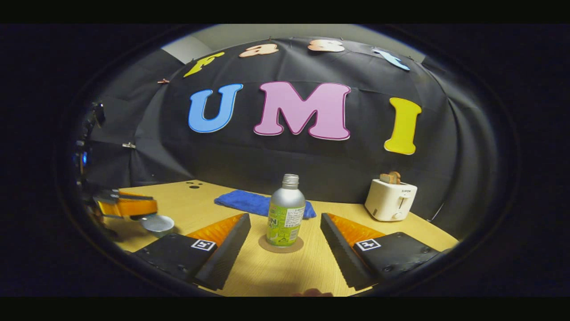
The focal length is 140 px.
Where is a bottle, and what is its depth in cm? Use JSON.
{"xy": [287, 199], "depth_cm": 23.5}
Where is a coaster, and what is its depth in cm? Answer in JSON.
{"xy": [274, 248], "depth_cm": 24.2}
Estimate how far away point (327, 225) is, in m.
0.118
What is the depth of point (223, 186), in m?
0.663
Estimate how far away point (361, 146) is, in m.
0.475
